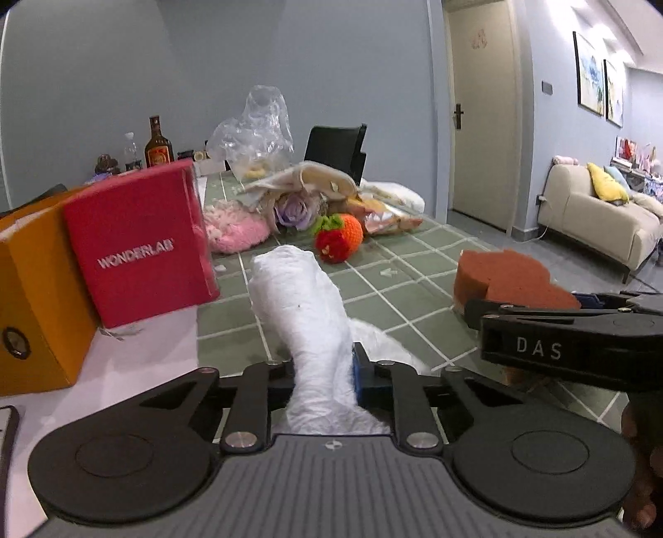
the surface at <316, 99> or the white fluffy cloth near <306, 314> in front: The white fluffy cloth near <306, 314>
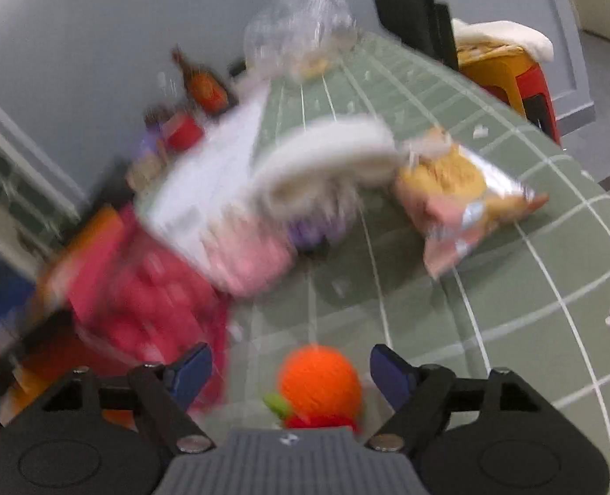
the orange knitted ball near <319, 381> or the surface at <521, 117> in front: The orange knitted ball near <319, 381>
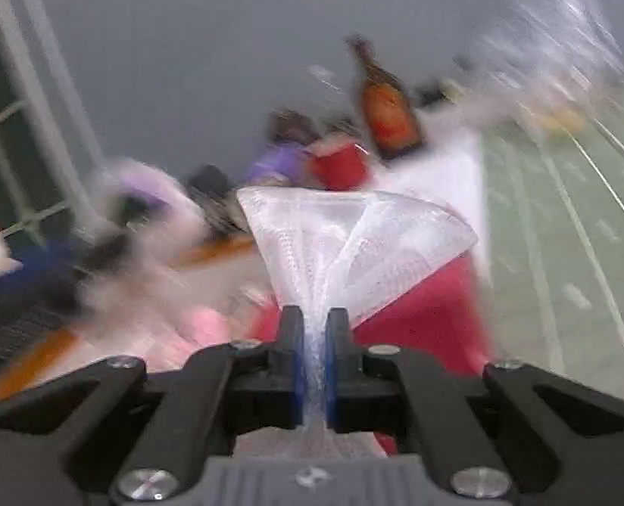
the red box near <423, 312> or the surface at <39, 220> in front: The red box near <423, 312>
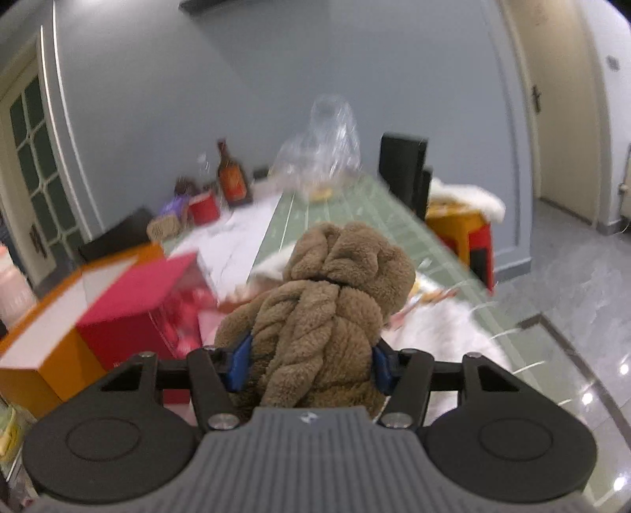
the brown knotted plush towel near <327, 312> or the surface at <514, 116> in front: The brown knotted plush towel near <327, 312>
